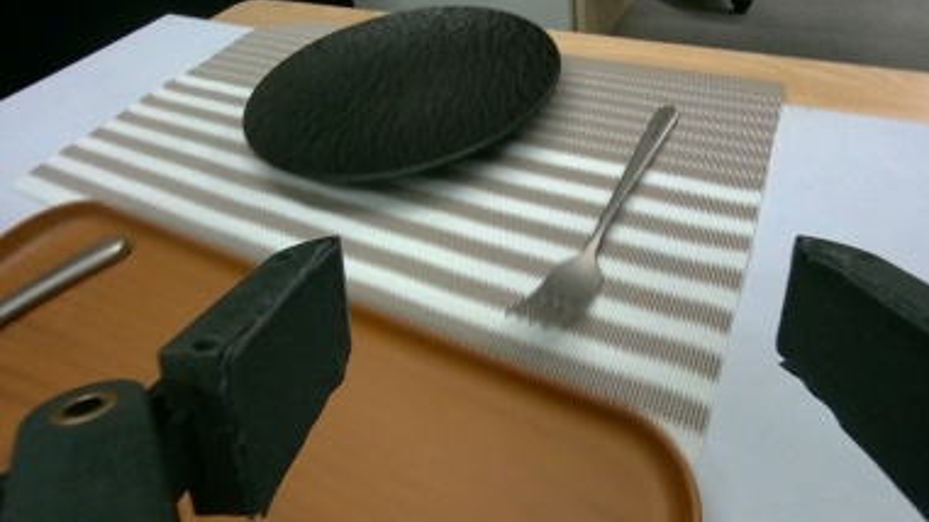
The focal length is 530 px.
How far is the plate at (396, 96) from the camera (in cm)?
33.4
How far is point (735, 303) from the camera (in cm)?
22.5
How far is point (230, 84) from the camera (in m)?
0.419
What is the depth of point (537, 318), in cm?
23.1
